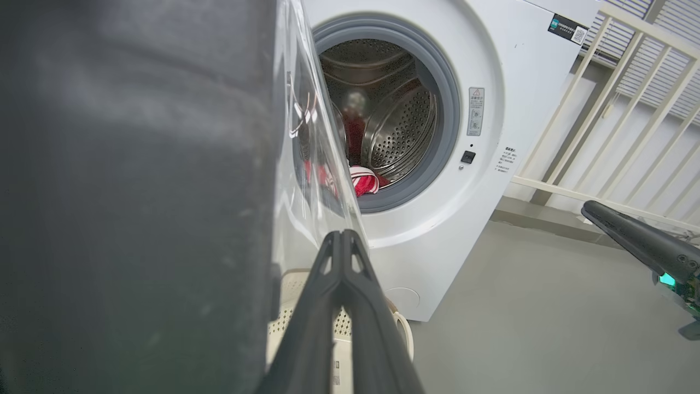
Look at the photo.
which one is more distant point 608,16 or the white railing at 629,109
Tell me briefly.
The white railing at 629,109.
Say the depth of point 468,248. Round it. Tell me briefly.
Somewhere near 0.54 metres.
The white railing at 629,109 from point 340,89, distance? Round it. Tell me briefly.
The distance is about 1.19 metres.
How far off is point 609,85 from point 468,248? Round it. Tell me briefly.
1.02 metres or so.
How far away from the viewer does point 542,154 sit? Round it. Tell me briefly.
Its depth is about 1.18 metres.
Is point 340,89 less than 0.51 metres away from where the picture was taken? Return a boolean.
False
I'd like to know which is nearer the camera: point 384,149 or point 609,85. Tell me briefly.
Closer: point 384,149
